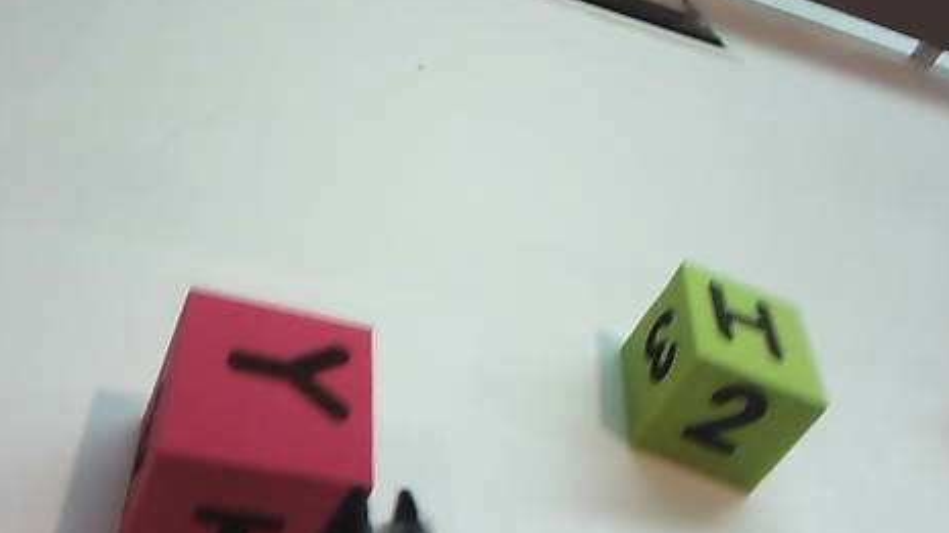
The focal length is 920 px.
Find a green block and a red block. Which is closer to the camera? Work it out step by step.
Green block: at (721, 376), depth ≈ 31.3 cm
Red block: at (258, 427), depth ≈ 21.3 cm
Compare the depths: 21.3 < 31.3
Closer: red block
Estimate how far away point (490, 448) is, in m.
0.31
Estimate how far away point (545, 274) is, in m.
0.40
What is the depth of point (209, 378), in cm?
21.9
